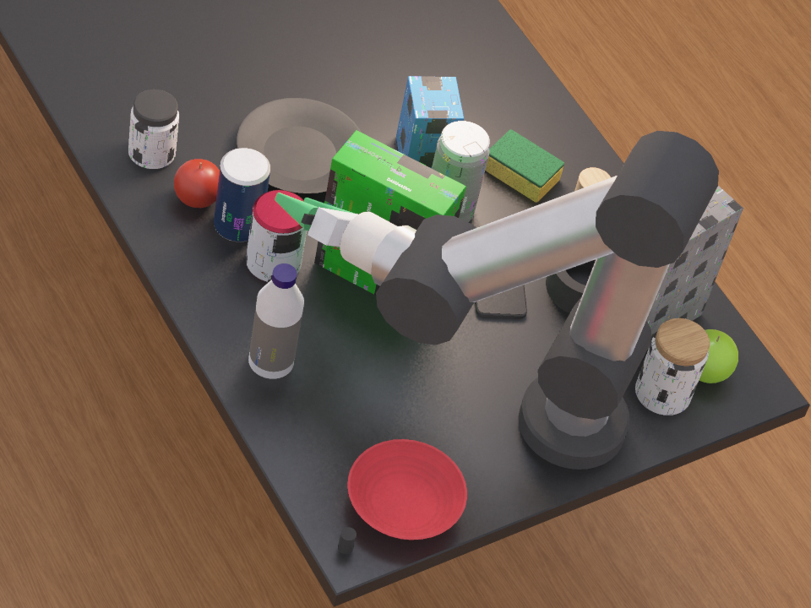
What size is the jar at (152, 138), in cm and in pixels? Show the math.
Actual size ≈ 10.9 cm
Opposite edges: (151, 168), (156, 90)
Apparent size = √((156 - 151)² + (168 - 90)²) = 78 px
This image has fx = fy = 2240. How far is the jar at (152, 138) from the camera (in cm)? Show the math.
Distance from the camera = focal length · actual size / apparent size = 2240 · 10.9 / 78 = 313.0 cm
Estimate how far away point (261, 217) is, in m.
2.89
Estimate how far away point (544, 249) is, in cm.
257.2
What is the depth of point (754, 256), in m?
3.98
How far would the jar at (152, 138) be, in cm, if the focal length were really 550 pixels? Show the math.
Distance from the camera = focal length · actual size / apparent size = 550 · 10.9 / 78 = 76.9 cm
